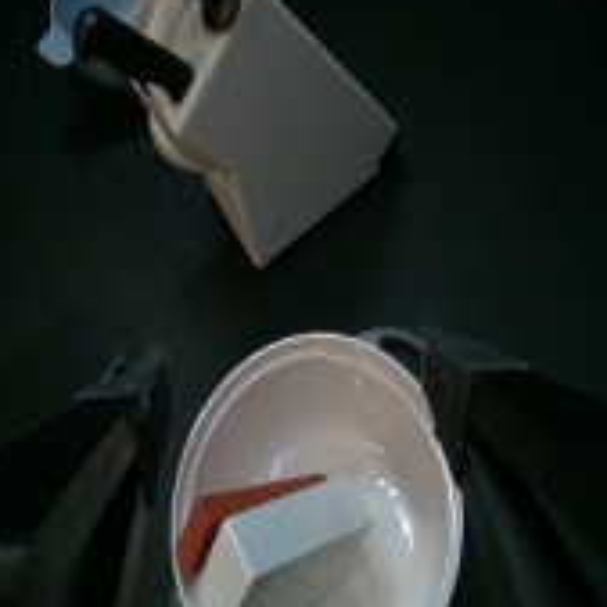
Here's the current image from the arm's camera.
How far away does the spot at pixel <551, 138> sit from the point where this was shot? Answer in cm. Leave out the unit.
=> 36.2
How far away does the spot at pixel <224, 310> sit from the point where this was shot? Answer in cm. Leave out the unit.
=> 34.4
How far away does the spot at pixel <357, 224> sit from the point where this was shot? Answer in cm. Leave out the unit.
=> 35.6
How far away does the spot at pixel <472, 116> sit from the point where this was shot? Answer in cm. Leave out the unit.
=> 38.1
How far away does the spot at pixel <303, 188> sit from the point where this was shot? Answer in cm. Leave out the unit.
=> 32.9
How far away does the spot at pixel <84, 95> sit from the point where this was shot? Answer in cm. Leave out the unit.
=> 47.2
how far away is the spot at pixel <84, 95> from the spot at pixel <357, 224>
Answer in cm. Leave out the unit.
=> 26.8
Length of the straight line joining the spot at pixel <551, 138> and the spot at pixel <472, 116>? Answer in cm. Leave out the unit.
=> 5.0
